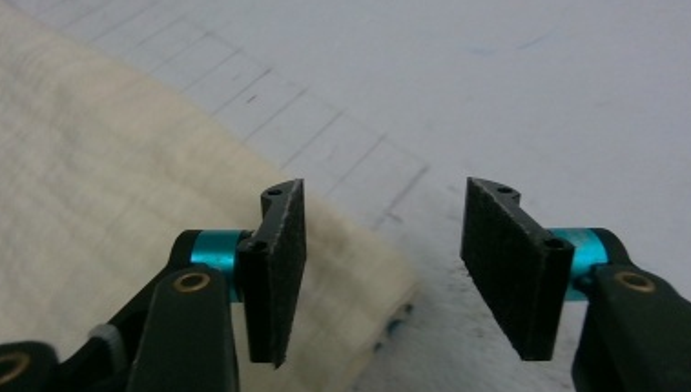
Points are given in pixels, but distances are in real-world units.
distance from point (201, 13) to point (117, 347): 17.0 cm
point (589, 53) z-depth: 16.7 cm
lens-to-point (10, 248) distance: 12.4 cm
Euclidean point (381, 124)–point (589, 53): 9.8 cm
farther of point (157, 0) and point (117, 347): point (157, 0)
